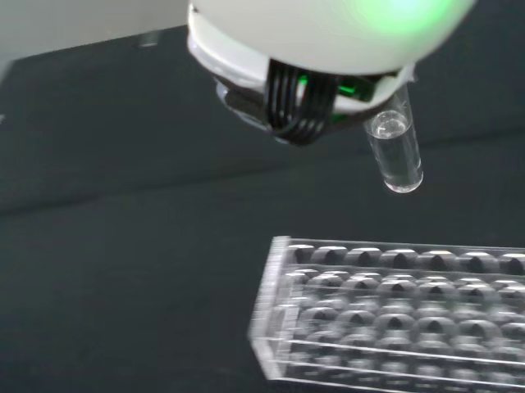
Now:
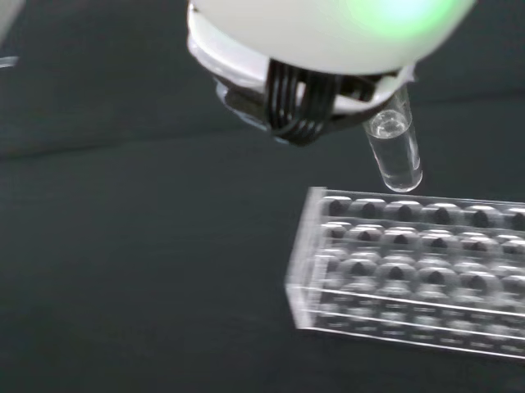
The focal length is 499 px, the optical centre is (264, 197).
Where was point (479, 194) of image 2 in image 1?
[473, 237]
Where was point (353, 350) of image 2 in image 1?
out of view
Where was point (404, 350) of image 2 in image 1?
out of view
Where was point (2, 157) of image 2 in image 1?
out of view
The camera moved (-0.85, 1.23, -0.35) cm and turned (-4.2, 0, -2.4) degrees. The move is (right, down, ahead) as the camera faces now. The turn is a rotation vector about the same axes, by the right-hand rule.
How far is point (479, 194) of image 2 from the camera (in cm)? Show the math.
In image 1: (473, 237)
Lens distortion: small
Without the rotation = (473, 237) rotated by (4.2, 0, 2.4) degrees = (471, 209)
Disparity in y = 209 - 194 = 15 px
Pixels from centre = 209 - 197 = 12 px
Depth = (focal length × move down - pixels from centre × move ahead) / disparity = (499 × 1.23 - 12 × (-0.35)) / 15 = (613.77 - (-4.2)) / 15 = 617.97 / 15 = 41.2 cm
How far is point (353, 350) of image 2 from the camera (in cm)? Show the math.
In image 1: out of view, so can't triangulate
Estimated depth ≈ 36.0 cm
